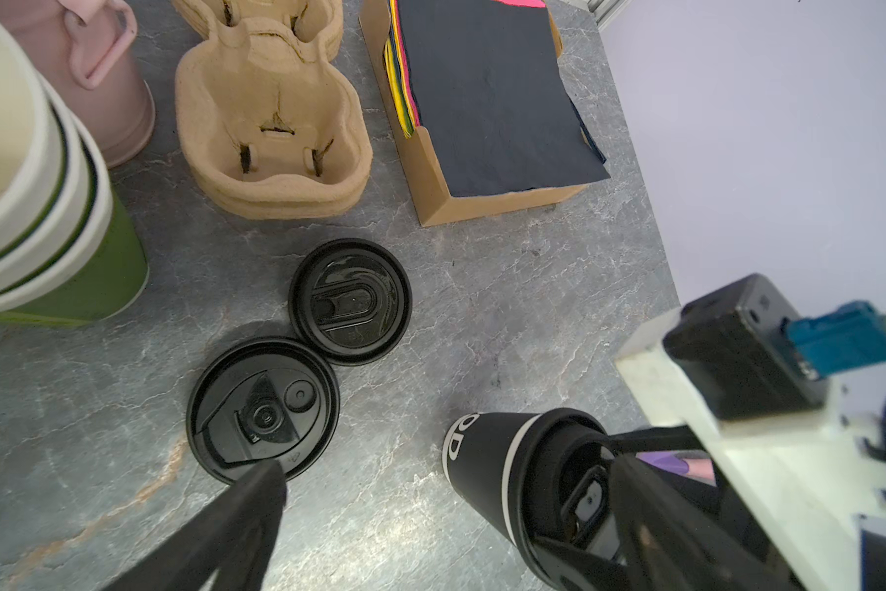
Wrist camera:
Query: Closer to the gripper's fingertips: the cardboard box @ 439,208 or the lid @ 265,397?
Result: The lid.
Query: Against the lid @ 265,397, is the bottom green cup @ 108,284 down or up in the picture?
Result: Up.
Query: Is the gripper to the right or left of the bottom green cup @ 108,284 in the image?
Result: Right.
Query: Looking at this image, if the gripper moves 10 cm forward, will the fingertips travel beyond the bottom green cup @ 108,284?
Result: Yes.
